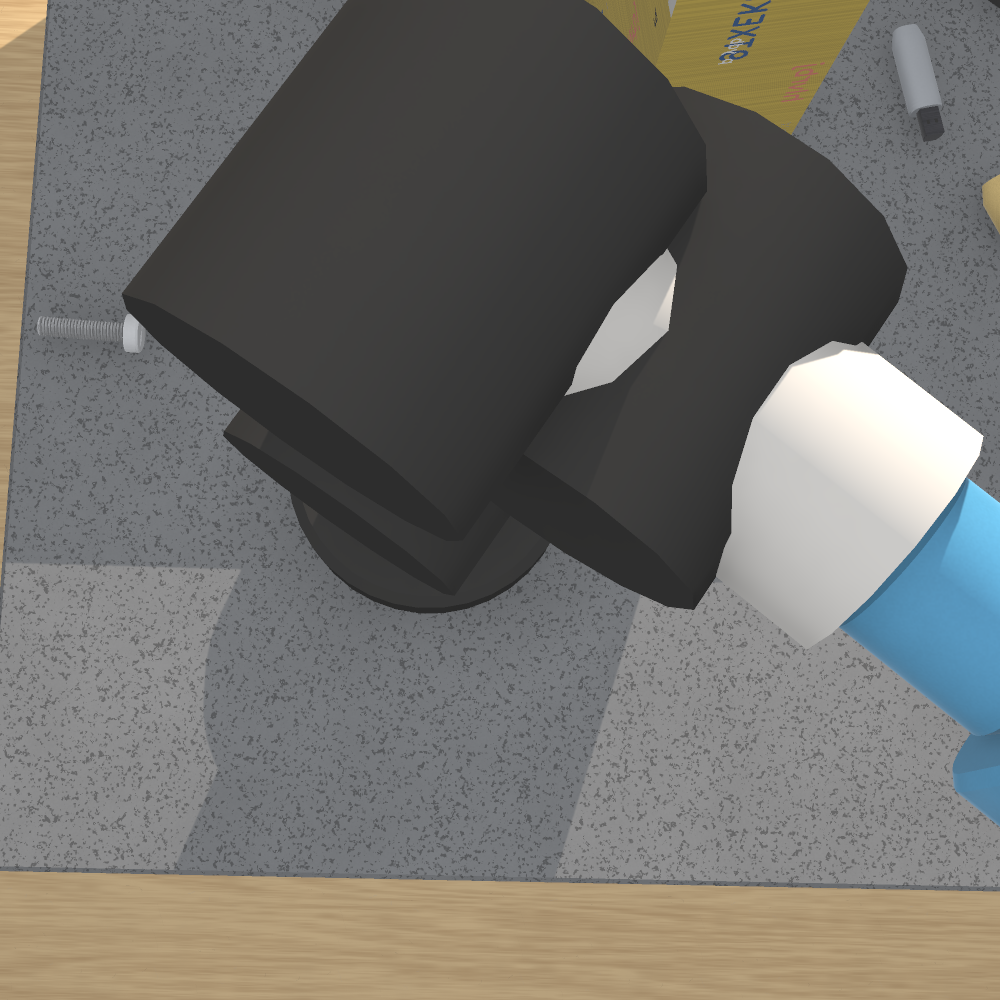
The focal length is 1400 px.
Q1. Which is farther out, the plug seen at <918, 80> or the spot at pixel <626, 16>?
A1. the plug seen at <918, 80>

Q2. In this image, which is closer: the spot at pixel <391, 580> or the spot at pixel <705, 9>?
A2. the spot at pixel <705, 9>

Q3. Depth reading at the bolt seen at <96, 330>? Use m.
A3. 0.554 m

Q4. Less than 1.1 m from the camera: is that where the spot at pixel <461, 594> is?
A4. yes

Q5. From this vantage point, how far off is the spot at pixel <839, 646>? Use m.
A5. 0.556 m

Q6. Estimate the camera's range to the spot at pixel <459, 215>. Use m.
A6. 0.246 m

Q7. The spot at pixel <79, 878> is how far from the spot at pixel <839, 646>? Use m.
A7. 0.953 m

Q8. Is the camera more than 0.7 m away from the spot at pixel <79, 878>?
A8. yes

